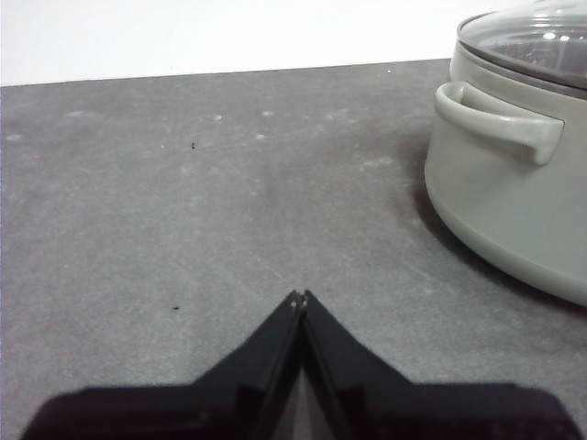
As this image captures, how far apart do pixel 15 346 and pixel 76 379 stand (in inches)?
2.04

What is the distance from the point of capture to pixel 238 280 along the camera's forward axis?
29.4cm

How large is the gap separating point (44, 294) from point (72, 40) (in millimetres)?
512

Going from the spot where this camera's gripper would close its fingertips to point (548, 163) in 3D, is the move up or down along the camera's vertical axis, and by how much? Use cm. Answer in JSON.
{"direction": "up", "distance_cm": 5.7}

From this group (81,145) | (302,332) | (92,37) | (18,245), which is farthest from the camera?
(92,37)

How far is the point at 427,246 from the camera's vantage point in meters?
0.322

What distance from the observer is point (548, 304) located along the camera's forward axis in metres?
0.273

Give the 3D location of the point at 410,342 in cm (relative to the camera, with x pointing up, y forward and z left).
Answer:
(-7.3, 25.0, -6.6)

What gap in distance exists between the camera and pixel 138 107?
57.2 centimetres

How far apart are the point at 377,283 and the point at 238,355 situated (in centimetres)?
21.2

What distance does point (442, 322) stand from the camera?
0.262 metres

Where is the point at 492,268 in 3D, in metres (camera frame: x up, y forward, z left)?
(-0.034, 0.302, -0.139)

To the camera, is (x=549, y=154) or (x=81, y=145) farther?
(x=81, y=145)

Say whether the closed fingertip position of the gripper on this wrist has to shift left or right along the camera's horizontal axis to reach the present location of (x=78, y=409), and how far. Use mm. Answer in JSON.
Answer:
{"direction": "left", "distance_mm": 28}

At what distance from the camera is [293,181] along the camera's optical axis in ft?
1.334

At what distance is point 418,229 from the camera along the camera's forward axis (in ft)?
1.116

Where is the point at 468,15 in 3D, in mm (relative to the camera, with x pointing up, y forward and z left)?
(363, 740, -296)

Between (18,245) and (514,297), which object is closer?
(514,297)

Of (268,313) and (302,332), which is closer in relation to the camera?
(302,332)

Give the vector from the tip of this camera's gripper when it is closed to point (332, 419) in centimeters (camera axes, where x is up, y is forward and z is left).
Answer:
(-1.1, -5.3, -0.6)

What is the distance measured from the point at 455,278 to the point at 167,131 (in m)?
0.374

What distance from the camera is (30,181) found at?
40.9cm

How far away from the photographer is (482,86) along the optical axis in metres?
0.245

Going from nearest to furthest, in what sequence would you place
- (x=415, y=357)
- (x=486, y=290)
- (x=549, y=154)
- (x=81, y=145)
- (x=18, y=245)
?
(x=549, y=154), (x=415, y=357), (x=486, y=290), (x=18, y=245), (x=81, y=145)

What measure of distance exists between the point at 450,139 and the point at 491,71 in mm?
48

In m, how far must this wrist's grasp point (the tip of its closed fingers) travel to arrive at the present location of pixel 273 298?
0.150

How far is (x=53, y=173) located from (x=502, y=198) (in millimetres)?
409
